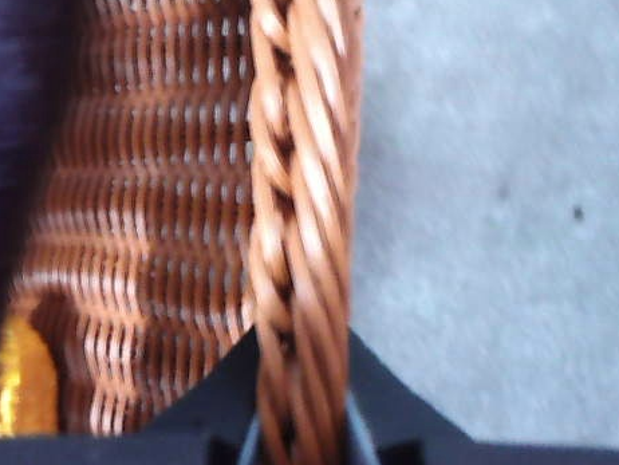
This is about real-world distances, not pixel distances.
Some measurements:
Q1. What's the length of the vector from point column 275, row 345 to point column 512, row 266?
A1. 0.137 meters.

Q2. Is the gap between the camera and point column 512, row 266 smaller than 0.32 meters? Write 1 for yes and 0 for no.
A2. 1

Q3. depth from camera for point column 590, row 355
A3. 0.192 meters.

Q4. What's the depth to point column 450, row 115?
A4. 0.220 meters.

